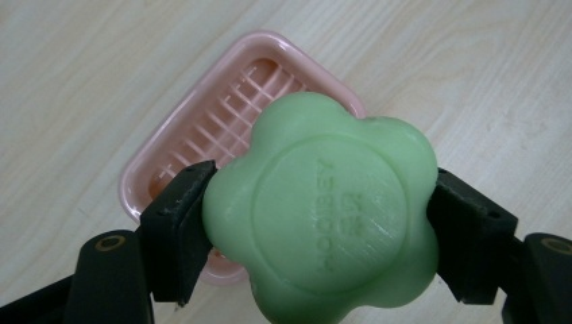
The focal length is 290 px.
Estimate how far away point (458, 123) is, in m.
0.181
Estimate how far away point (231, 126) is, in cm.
16.9
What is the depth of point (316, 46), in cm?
18.7
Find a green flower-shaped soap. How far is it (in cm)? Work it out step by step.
Position in the image: (315, 205)
Endpoints: (204, 209), (425, 206)
Span in pixels = sqrt((425 - 204)^2 + (209 - 206)^2) = 221 px
True span: about 5.7 cm
Distance from the camera = focal length * true span / span in pixels = 290 * 5.7 / 221 = 7.5 cm
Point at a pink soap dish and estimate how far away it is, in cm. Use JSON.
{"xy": [263, 70], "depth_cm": 17.0}
